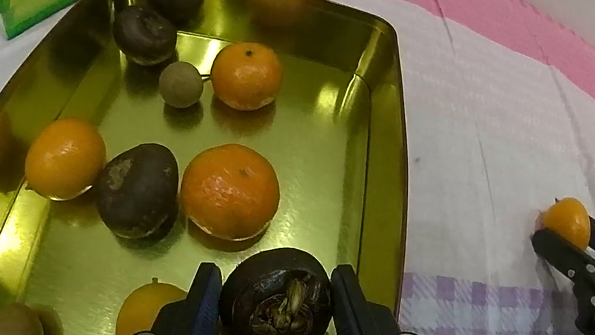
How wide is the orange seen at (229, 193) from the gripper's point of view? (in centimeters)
4.0 centimeters
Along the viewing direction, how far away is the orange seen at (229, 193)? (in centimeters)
13.7 centimeters
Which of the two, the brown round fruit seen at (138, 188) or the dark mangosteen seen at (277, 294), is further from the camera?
the brown round fruit
